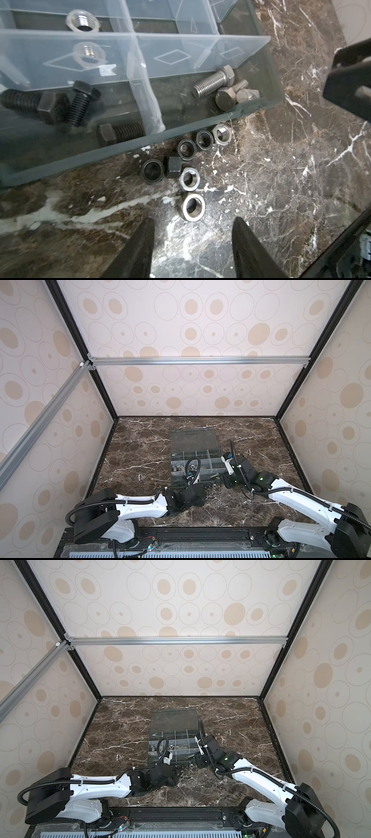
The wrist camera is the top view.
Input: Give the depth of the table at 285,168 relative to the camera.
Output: The table at 285,168 sits about 8.5 inches away.
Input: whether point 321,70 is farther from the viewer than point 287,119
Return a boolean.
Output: True
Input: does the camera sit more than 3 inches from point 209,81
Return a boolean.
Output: True
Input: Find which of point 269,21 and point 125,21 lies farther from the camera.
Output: Point 269,21 is farther.
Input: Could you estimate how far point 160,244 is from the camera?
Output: Roughly 5.6 inches from the viewpoint.
